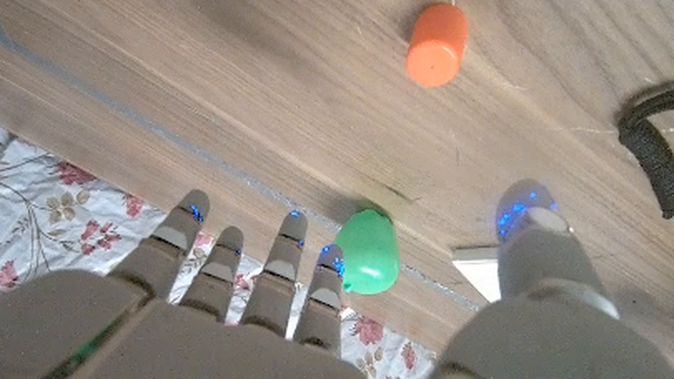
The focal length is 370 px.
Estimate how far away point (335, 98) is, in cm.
26.0
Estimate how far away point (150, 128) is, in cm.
38.7
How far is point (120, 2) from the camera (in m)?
0.26
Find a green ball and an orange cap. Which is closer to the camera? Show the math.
Green ball: pixel (368, 233), depth: about 34.6 cm
Orange cap: pixel (438, 40), depth: about 17.2 cm
Depths: 17.2 < 34.6
Closer to the camera: orange cap
